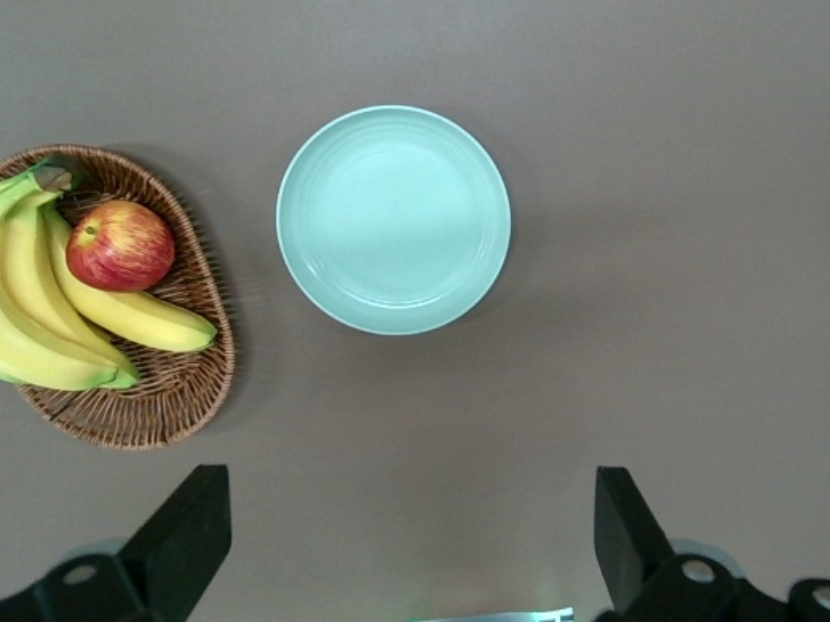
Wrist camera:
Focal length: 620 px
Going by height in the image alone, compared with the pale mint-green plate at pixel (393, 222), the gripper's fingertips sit lower.
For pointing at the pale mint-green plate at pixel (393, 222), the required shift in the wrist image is up.
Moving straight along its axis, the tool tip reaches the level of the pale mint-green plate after 383 millimeters.
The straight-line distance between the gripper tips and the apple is 401 millimeters.
